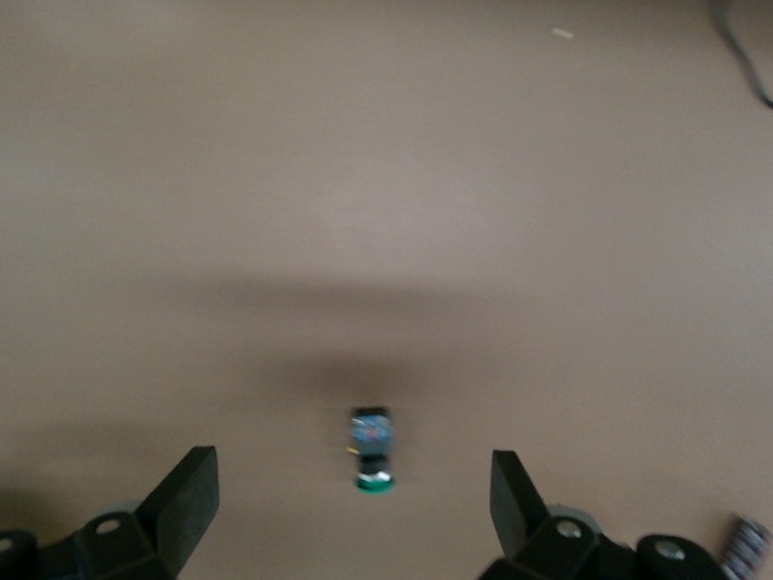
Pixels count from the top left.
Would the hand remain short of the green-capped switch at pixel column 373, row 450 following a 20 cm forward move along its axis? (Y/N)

Y

